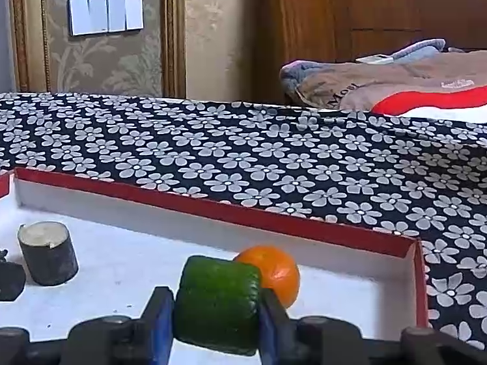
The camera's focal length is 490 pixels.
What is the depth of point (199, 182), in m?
0.450
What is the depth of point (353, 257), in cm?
30.8
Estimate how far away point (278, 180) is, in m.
0.455
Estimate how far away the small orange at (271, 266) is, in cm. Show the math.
Actual size: about 3.8 cm
Opposite edges: (251, 247), (298, 292)
Size in the image = sqrt((298 - 251)^2 + (292 - 247)^2) = 65 px
Distance from the camera = focal length * actual size / size in the image = 490 * 3.8 / 65 = 28.6 cm
